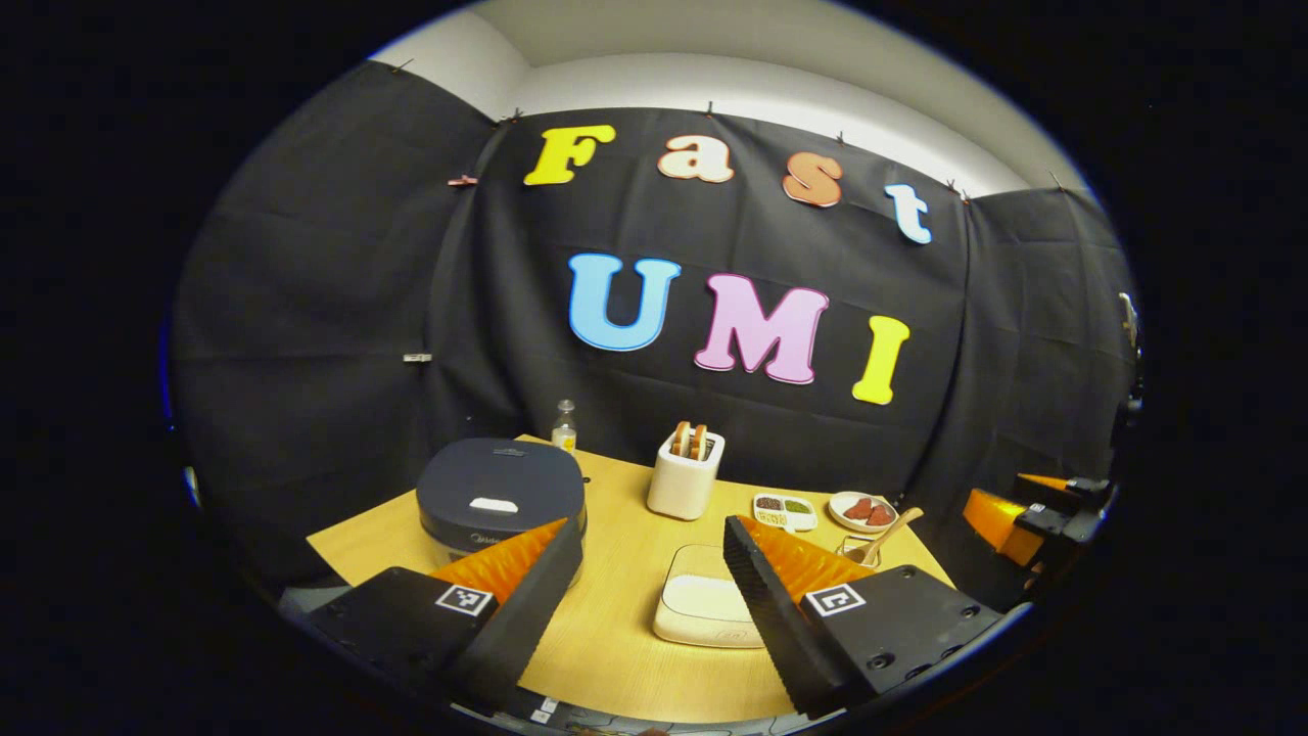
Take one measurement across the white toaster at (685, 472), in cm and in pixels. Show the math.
Actual size ≈ 12.8 cm
Edge pixels: (655, 464), (715, 480)
Size in pixels = sqrt((715 - 655)^2 + (480 - 464)^2) = 62 px
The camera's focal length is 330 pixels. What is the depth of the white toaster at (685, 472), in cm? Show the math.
Distance = focal length * actual size / size in pixels = 330 * 12.8 / 62 = 68.1 cm
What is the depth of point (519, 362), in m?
0.940
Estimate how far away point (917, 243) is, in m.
0.773
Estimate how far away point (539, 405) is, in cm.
95.7
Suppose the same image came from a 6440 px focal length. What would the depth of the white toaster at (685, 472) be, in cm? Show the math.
Distance = focal length * actual size / size in pixels = 6440 * 12.8 / 62 = 1329.5 cm
